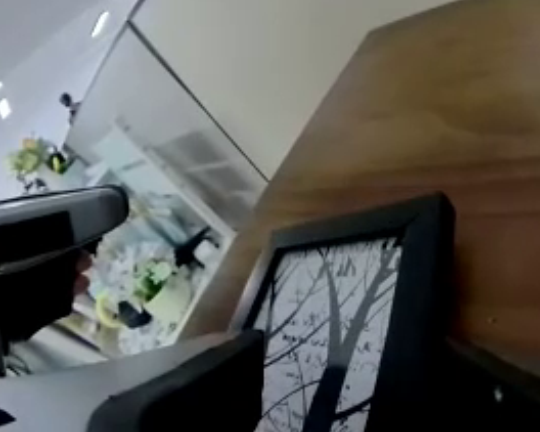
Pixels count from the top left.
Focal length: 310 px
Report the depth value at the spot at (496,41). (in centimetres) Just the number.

17.6

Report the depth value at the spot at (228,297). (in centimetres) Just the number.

20.8

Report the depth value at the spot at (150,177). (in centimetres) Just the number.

84.6

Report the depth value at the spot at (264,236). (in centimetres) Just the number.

22.2

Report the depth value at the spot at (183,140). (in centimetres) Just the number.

97.2

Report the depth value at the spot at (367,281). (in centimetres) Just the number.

11.4

